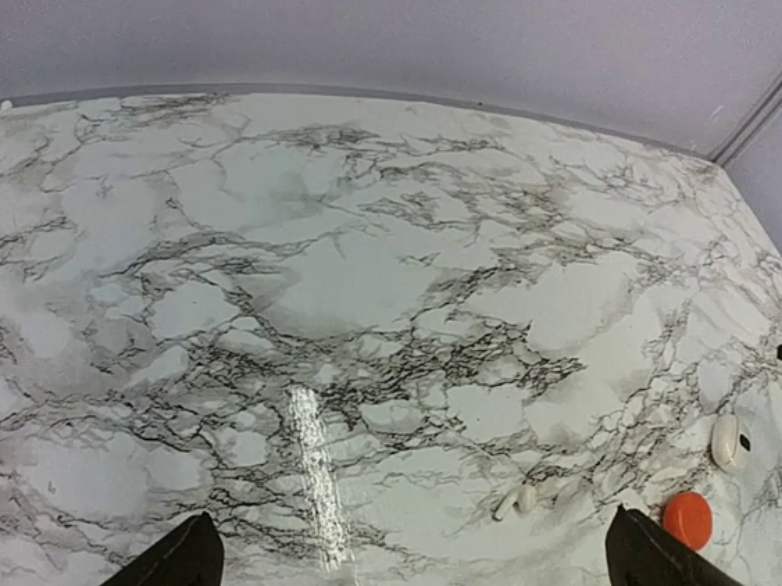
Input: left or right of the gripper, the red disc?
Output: right
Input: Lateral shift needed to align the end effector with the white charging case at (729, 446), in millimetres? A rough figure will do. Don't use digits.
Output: right by two hundred ninety-four millimetres
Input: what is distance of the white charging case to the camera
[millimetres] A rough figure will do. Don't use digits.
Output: three hundred fifty-one millimetres
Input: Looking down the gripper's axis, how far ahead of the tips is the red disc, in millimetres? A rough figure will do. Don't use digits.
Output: one hundred thirty-three millimetres
